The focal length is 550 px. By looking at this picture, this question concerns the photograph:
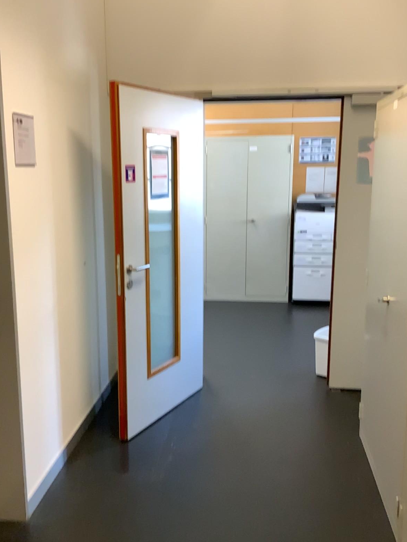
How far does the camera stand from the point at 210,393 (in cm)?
393

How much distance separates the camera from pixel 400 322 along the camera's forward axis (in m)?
2.23

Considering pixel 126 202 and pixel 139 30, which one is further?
pixel 139 30

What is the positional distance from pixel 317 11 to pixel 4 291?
2.64 metres

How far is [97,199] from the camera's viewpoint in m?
3.41

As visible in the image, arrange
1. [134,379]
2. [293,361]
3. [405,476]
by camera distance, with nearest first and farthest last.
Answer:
[405,476], [134,379], [293,361]

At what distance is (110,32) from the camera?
368 centimetres

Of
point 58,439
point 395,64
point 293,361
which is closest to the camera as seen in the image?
point 58,439

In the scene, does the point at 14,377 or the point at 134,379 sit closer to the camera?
the point at 14,377

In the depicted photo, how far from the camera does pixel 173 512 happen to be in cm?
256

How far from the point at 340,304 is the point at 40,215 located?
6.83 ft

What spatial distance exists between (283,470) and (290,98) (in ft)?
7.55

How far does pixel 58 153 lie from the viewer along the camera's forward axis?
112 inches

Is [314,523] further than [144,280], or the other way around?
[144,280]

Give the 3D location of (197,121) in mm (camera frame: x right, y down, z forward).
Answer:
(-41, -948, 3515)

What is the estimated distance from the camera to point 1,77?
2156 mm

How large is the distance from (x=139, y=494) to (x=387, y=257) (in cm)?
162

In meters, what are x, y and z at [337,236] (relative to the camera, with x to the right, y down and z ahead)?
(0.94, -0.24, 3.89)

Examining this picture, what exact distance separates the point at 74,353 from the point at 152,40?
6.90 ft

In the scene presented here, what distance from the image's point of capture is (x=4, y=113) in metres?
2.19

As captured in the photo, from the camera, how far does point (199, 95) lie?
364 cm

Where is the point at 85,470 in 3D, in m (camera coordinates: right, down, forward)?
(-0.62, 1.05, 2.91)

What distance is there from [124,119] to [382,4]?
184 centimetres
